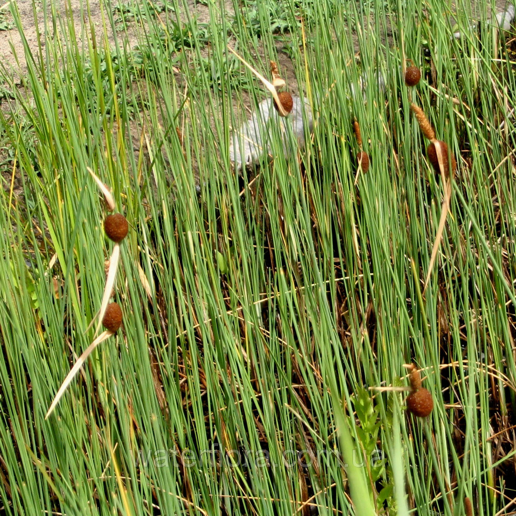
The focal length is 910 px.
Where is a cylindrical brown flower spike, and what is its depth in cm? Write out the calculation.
Position in the image: (418, 396)
Endpoints: (412, 364), (422, 417)
Span in pixels = sqrt((422 - 412)^2 + (417 - 364)^2) = 54 px
True span: about 3.8 cm
Distance from the camera = focal length * true span / span in pixels = 910 * 3.8 / 54 = 64.0 cm
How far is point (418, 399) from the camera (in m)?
0.638
